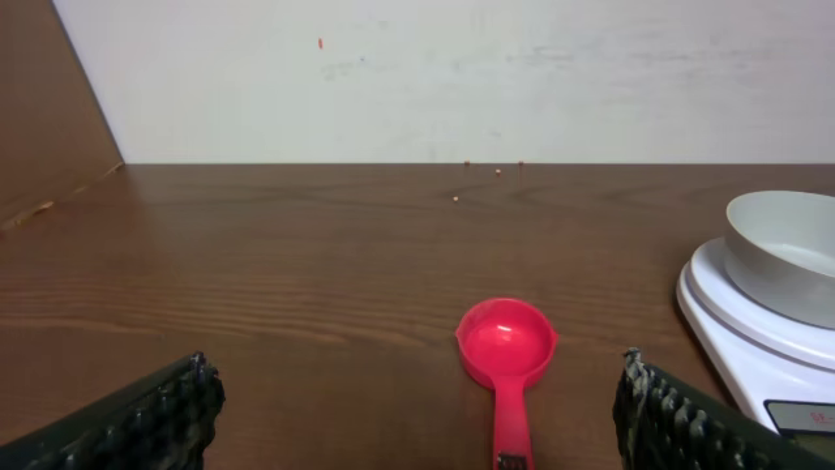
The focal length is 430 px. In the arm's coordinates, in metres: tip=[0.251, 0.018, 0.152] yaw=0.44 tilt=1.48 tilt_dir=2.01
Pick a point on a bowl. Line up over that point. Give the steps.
Bowl: pixel (780, 221)
Going straight down, the gripper lands: below the picture
Gap right in the picture ≈ 0.278 m
Gap up in the picture ≈ 0.220 m
Picture right, in the arm's axes = (cos(yaw), sin(yaw)) = (cos(0.44), sin(0.44)) = (0.905, 0.426)
Picture up, in the arm's axes = (-sin(yaw), cos(yaw)) = (-0.426, 0.905)
Move = gap right × picture right + gap up × picture up = 0.278 × (0.905, 0.426) + 0.220 × (-0.426, 0.905) = (0.158, 0.318) m
Goal = tip + move = (0.251, 0.018) + (0.158, 0.318) = (0.409, 0.336) m
Length of the move = √(0.158² + 0.318²) = 0.355 m
Lined up before the move (within 0.02 m)? 0.355 ≥ 0.02, so no
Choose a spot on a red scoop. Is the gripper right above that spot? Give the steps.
Red scoop: pixel (505, 334)
Going straight down, the gripper lands: below the picture
Gap right in the picture ≈ 0.057 m
Gap up in the picture ≈ 0.161 m
Picture right, in the arm's axes = (cos(yaw), sin(yaw)) = (cos(0.44), sin(0.44)) = (0.905, 0.426)
Picture up, in the arm's axes = (-sin(yaw), cos(yaw)) = (-0.426, 0.905)
Move = gap right × picture right + gap up × picture up = 0.057 × (0.905, 0.426) + 0.161 × (-0.426, 0.905) = (-0.017, 0.170) m
Goal = tip + move = (0.251, 0.018) + (-0.017, 0.170) = (0.234, 0.188) m
Length of the move = √((-0.017)² + 0.170²) = 0.171 m
Lined up (within 0.02 m)? 0.171 ≥ 0.02, so no
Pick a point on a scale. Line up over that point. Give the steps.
Scale: pixel (770, 351)
Going straight down, the gripper lands: below the picture
Gap right in the picture ≈ 0.218 m
Gap up in the picture ≈ 0.125 m
Picture right, in the arm's axes = (cos(yaw), sin(yaw)) = (cos(0.44), sin(0.44)) = (0.905, 0.426)
Picture up, in the arm's axes = (-sin(yaw), cos(yaw)) = (-0.426, 0.905)
Move = gap right × picture right + gap up × picture up = 0.218 × (0.905, 0.426) + 0.125 × (-0.426, 0.905) = (0.144, 0.206) m
Goal = tip + move = (0.251, 0.018) + (0.144, 0.206) = (0.395, 0.224) m
Length of the move = √(0.144² + 0.206²) = 0.251 m
Lined up before the move (within 0.02 m)? 0.251 ≥ 0.02, so no
